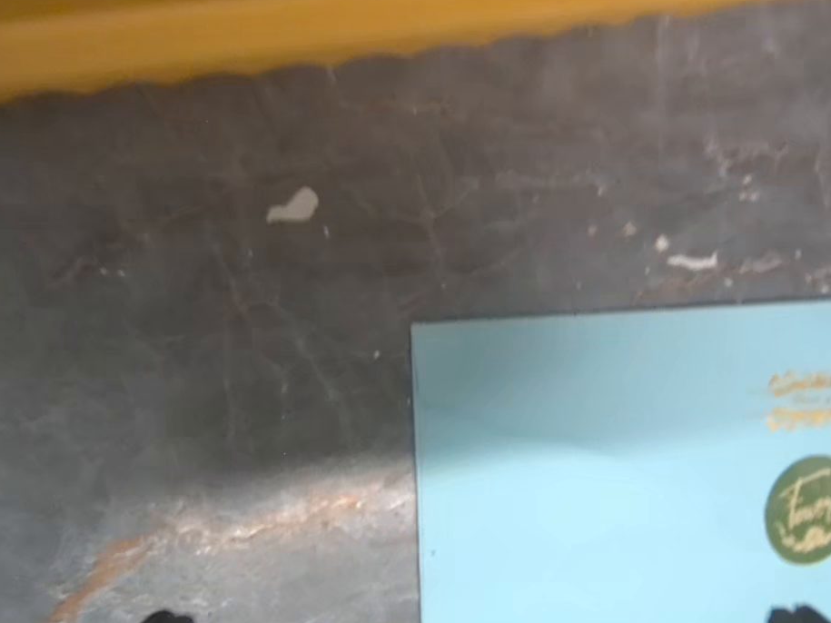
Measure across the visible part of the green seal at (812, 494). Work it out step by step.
True size ≈ 3.0 cm
Edge pixels: (812, 456), (812, 563)
Size in the image = 563 − 456 = 107 px
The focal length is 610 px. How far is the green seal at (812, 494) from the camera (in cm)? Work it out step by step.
Distance from the camera = focal length × true size / size in the image = 610 × 3.0 / 107 = 17.1 cm
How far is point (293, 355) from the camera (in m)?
0.139
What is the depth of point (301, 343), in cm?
13.9
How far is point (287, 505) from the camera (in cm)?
14.3
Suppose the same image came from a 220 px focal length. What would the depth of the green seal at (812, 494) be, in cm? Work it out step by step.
Distance from the camera = focal length × true size / size in the image = 220 × 3.0 / 107 = 6.2 cm
